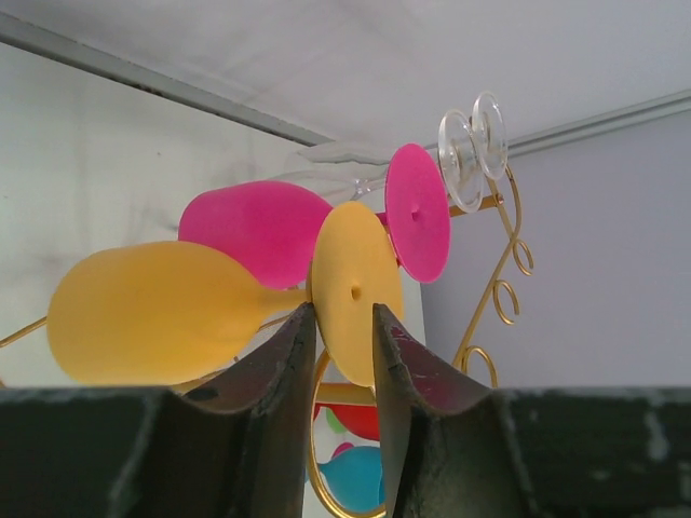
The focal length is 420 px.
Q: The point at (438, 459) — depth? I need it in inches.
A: 2.0
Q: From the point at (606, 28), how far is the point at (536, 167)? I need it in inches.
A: 14.5
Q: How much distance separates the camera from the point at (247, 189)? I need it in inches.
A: 11.0
